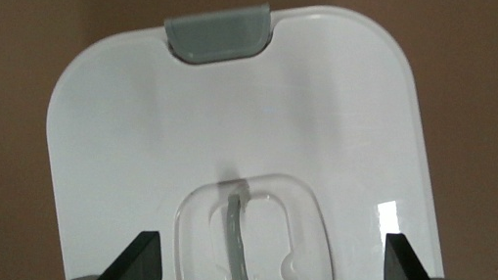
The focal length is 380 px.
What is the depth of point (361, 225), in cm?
24.1
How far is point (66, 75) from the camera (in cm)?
22.9
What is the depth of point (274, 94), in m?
0.236
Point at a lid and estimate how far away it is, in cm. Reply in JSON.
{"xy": [272, 163], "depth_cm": 23.8}
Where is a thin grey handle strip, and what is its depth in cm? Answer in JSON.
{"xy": [233, 230], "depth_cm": 23.7}
